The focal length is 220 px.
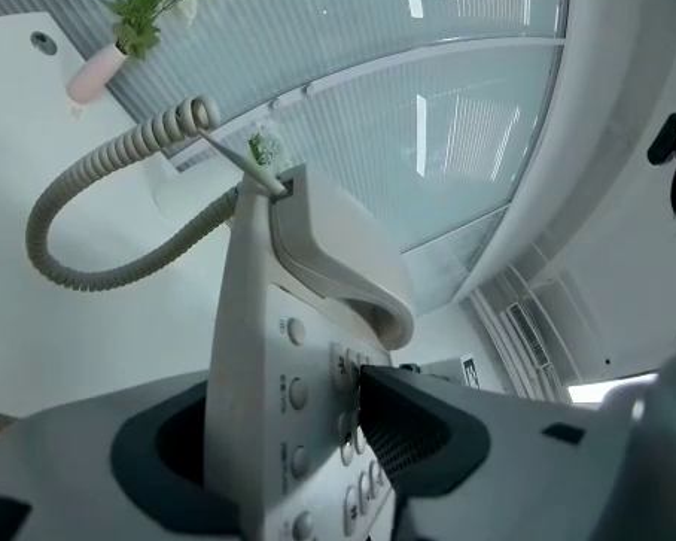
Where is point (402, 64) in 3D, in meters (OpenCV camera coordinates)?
(0.214, -0.604, 0.523)

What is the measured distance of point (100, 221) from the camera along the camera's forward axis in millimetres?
223

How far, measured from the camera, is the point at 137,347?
0.765ft

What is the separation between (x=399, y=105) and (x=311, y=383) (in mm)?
840

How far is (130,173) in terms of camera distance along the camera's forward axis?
30.4 centimetres

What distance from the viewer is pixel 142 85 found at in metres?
0.31

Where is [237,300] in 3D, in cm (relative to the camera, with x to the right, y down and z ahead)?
(-2.7, 0.8, 5.7)

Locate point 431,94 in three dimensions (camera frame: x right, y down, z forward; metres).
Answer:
(0.337, -0.592, 0.635)

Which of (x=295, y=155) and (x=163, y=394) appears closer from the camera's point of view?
(x=163, y=394)

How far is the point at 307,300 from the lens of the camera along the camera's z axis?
0.08 m

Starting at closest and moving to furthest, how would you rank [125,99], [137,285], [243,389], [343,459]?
[243,389]
[343,459]
[137,285]
[125,99]

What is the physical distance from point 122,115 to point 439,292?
3.05 m

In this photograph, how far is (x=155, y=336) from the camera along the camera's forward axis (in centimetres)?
27.4

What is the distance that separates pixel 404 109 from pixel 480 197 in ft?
2.98

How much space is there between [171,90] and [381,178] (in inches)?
30.39

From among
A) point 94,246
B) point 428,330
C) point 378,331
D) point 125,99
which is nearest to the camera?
point 378,331

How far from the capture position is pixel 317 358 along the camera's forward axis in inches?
2.86

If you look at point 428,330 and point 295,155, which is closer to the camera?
point 295,155

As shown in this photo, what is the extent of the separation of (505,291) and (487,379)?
130.1 cm

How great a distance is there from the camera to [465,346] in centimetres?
316.6

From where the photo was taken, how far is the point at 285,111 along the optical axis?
0.53 m

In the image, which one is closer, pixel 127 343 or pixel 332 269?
pixel 332 269
